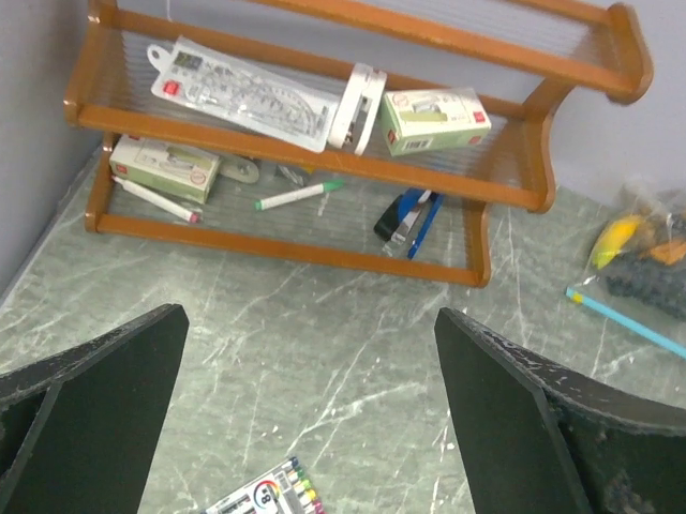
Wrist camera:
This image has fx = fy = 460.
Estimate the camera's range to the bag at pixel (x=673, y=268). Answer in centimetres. The camera is 67.7 centimetres from the bag at pixel (x=673, y=268).
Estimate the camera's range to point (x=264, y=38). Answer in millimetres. 583 millimetres.
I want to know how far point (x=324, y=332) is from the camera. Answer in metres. Somewhere near 0.554 metres.
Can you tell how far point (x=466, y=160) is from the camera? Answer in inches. I'd estimate 20.3 inches.
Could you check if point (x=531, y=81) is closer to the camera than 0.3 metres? no
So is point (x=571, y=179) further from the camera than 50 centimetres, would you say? yes
